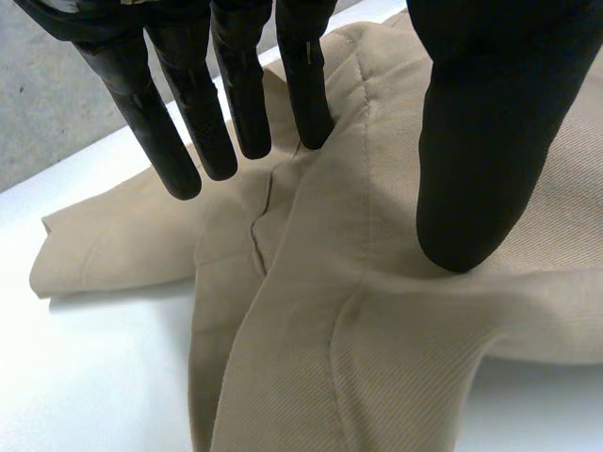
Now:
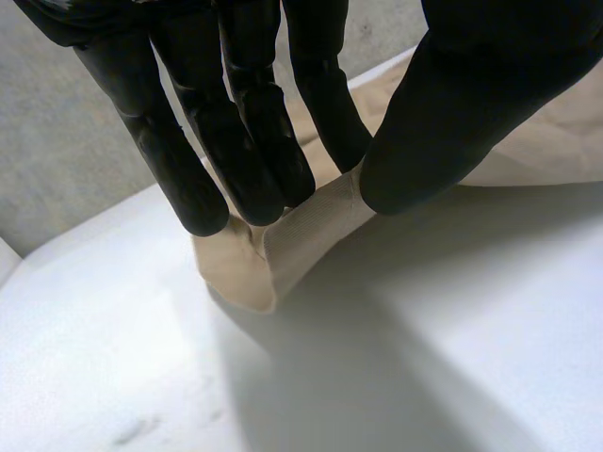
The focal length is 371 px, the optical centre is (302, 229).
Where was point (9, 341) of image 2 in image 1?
out of view
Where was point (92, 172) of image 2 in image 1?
out of view
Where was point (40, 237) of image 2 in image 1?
out of view
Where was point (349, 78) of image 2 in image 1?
[259, 51]
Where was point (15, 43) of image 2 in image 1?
out of view
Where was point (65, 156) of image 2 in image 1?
out of view
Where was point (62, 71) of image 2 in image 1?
out of view
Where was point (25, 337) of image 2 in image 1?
out of view
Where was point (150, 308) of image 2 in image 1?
[20, 403]
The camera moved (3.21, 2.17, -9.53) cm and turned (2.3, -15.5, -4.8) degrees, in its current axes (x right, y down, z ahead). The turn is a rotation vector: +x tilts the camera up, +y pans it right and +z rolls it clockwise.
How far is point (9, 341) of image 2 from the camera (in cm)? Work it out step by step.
Match in image 1: out of view, so can't triangulate
Depth by eye: about 37.1 cm
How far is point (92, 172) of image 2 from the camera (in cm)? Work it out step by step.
Match in image 1: out of view, so can't triangulate
Depth by eye: about 66.4 cm
